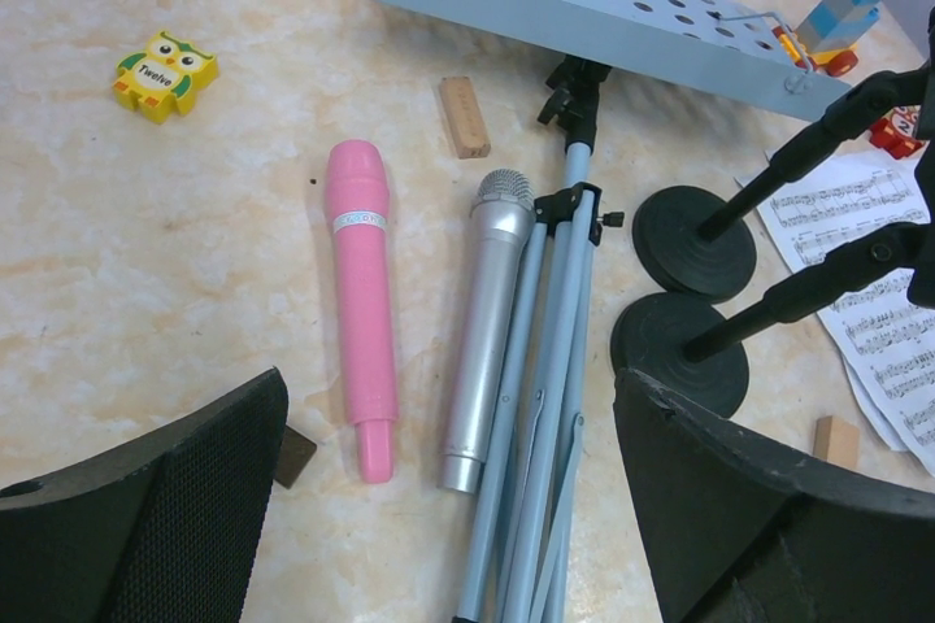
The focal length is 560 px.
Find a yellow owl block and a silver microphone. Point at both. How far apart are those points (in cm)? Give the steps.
Yellow owl block: at (172, 70), depth: about 41.6 cm
Silver microphone: at (504, 197), depth: about 39.9 cm
Offset in the image plane: about 26.6 cm
Depth offset = 41.6 - 39.9 = 1.7 cm
Distance = sqrt(offset in the image plane^2 + depth offset^2) = sqrt(26.6^2 + 1.7^2) = 26.7 cm
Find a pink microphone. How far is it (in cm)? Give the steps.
Pixel: (355, 181)
Edge pixels: (355, 140), (369, 482)
Apparent size = sqrt((369 - 355)^2 + (482 - 140)^2) = 342 px
Physical size: about 23.1 cm
Depth = focal length * physical size / apparent size = 560 * 23.1 / 342 = 37.8 cm
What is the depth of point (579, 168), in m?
0.447
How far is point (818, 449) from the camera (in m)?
0.421
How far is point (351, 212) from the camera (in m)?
0.379
